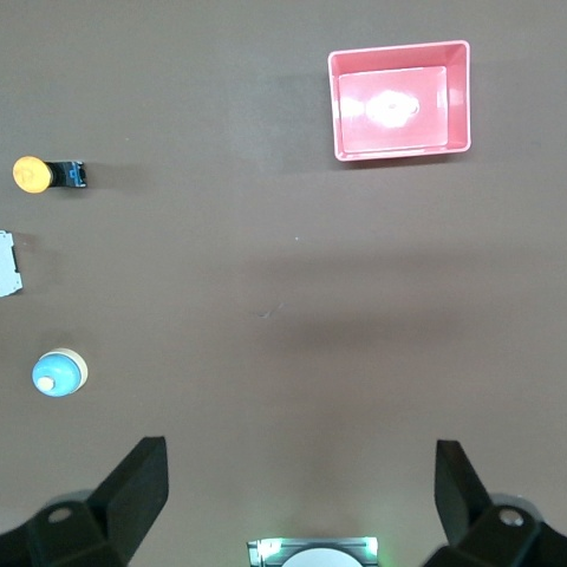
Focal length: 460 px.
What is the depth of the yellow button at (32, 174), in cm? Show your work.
Physical size ~ 4.0 cm
Edge pixels: (18, 160), (46, 188)
Apparent size = sqrt((46 - 18)**2 + (188 - 160)**2) = 40 px
Distance from the camera = focal length * physical size / apparent size = 460 * 4.0 / 40 = 46.0 cm
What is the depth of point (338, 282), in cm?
59.3
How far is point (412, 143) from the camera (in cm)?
54.9
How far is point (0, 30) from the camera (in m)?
0.525
